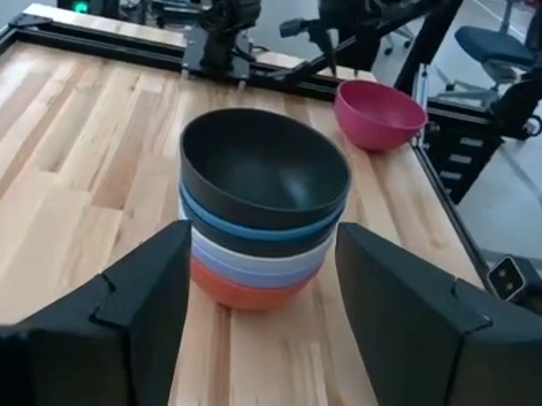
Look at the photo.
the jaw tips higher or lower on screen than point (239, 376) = higher
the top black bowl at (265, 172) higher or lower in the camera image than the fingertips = higher
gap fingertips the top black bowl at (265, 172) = 33.8 cm
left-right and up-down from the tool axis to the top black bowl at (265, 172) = right by 2.3 cm, down by 10.2 cm
